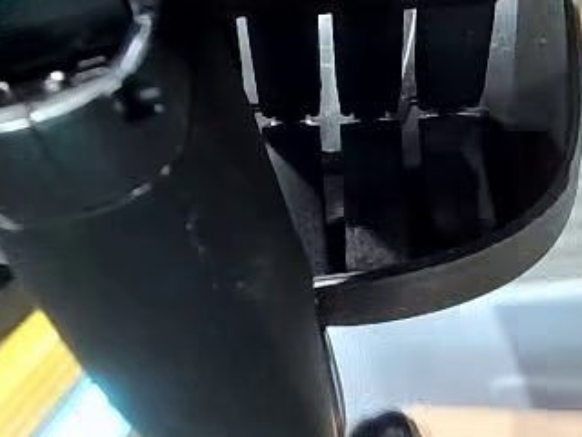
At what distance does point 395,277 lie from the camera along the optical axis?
0.282 ft

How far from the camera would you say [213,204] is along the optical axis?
61 mm

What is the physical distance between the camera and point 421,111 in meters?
0.128

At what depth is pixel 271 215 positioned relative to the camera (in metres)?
0.069

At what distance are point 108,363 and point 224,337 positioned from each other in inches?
0.59

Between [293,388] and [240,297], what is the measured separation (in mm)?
18

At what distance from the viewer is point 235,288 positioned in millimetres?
66

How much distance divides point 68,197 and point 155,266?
0.038 feet

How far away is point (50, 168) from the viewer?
53 millimetres

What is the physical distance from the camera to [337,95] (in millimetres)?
139

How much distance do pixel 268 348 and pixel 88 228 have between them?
2.8 centimetres

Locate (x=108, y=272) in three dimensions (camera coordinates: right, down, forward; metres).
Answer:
(-0.020, 0.006, 0.060)

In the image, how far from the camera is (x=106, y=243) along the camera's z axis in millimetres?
58

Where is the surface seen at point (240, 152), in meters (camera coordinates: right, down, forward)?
(-0.006, -0.008, 0.064)

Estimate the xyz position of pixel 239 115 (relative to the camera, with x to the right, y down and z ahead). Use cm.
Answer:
(-0.6, -1.2, 6.5)

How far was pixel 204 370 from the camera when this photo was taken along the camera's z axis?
70 mm

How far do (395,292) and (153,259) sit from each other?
1.65 inches
